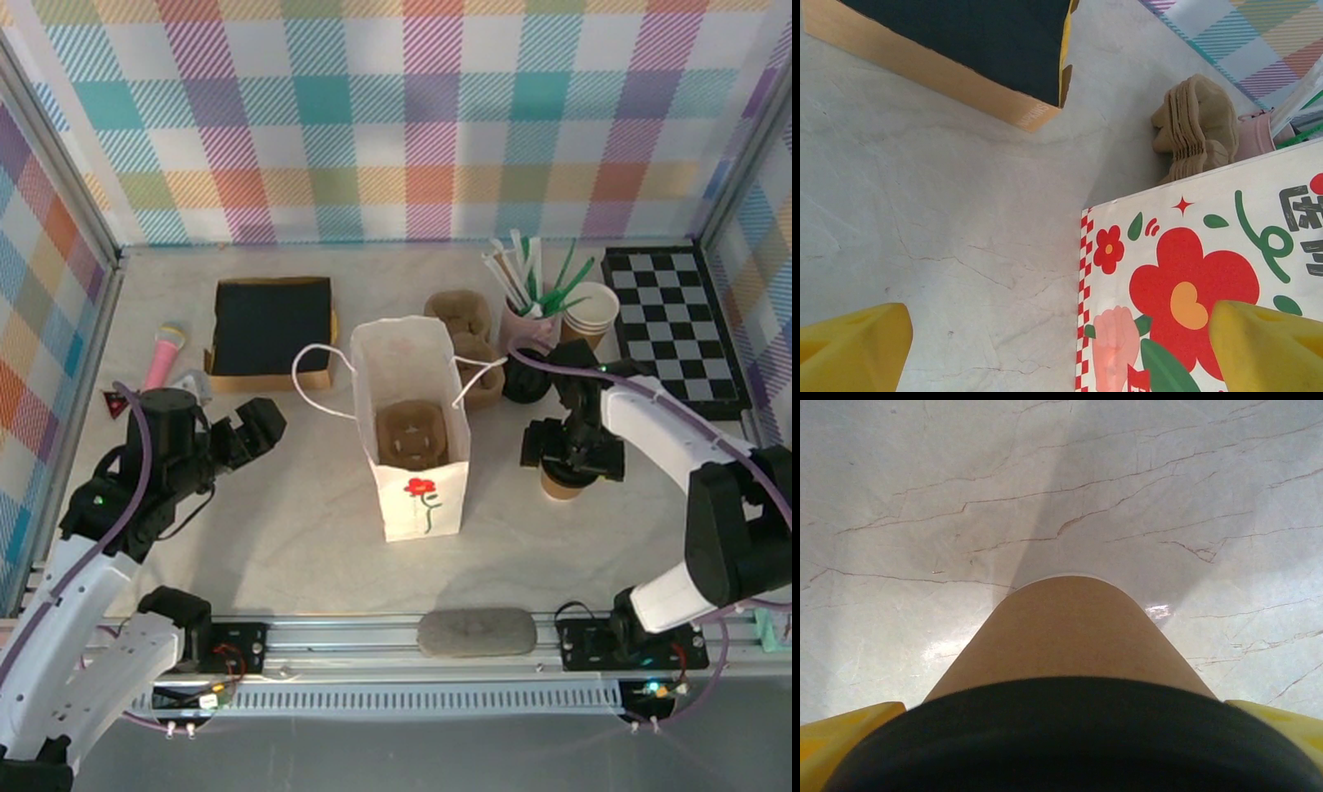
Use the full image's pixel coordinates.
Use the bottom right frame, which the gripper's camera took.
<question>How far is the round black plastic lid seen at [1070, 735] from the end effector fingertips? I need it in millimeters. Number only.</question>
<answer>52</answer>
